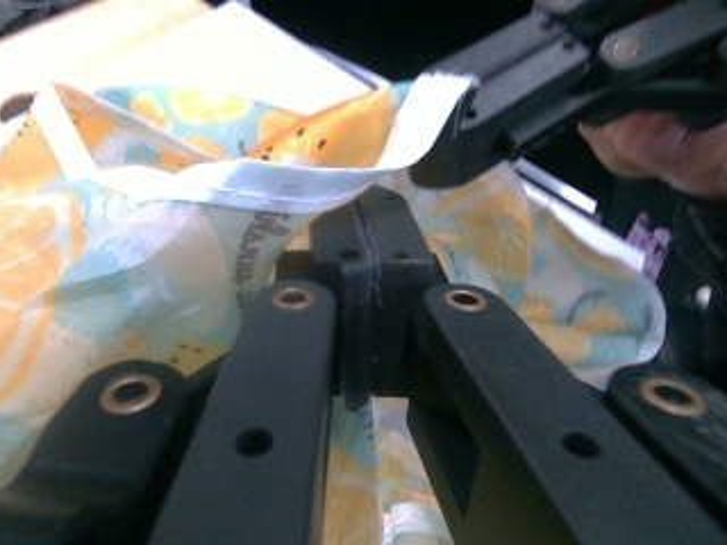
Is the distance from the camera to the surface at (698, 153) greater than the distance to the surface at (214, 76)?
no
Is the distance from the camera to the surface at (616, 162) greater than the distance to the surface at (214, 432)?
yes
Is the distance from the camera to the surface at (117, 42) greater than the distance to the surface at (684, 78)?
yes
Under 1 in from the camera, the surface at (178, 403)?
no
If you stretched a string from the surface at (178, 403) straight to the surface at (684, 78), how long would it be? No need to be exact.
roughly 6 in
